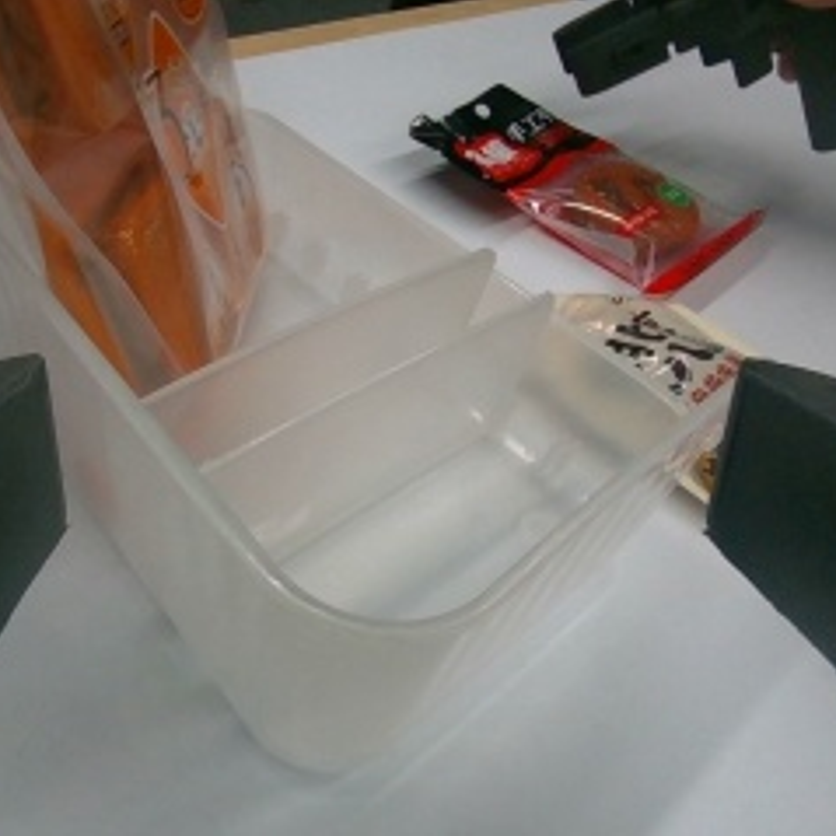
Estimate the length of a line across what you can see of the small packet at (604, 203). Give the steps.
Physical span ≈ 15.3 cm
Edges: (424, 116), (716, 258)
Apparent span = √((716 − 424)² + (258 − 116)²) = 325 px
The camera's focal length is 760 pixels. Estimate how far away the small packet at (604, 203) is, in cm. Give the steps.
Distance = focal length × physical span ÷ apparent span = 760 × 15.3 ÷ 325 = 35.8 cm
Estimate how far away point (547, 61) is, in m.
0.521
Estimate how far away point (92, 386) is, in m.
0.141
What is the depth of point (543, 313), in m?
0.222
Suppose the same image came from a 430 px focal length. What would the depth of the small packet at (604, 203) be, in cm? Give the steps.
Distance = focal length × physical span ÷ apparent span = 430 × 15.3 ÷ 325 = 20.2 cm
